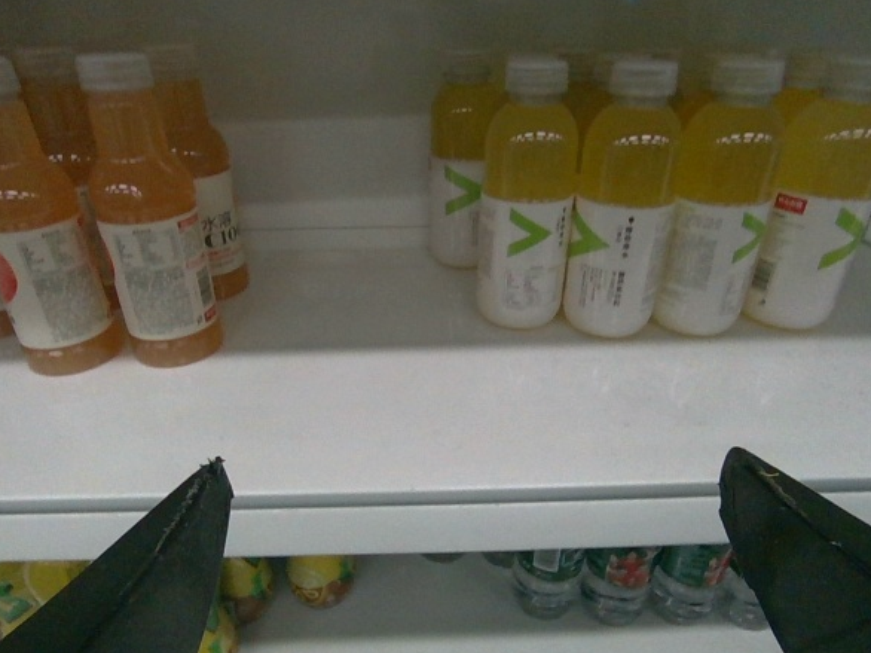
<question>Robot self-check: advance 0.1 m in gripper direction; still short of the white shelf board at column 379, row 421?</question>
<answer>yes</answer>
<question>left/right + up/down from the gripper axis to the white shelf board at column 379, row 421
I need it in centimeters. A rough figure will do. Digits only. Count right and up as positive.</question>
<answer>(-3, -16)</answer>
